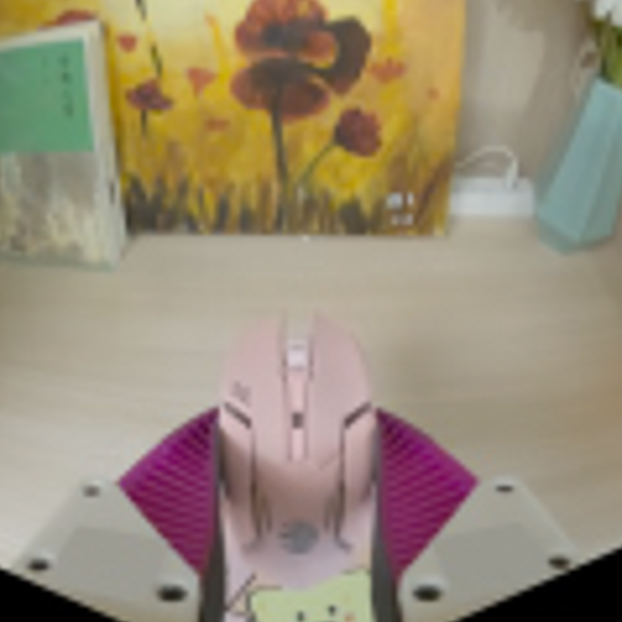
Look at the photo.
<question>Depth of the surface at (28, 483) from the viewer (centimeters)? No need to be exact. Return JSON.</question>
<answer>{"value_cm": 29}</answer>
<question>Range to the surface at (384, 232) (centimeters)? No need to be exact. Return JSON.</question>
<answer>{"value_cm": 46}</answer>
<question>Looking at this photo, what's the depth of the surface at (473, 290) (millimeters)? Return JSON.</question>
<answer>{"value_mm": 427}</answer>
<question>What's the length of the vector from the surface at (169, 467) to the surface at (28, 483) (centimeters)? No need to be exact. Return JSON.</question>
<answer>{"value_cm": 27}</answer>
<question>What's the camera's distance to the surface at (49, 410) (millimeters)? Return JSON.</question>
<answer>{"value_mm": 334}</answer>
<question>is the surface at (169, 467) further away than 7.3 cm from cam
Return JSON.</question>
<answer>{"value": true}</answer>
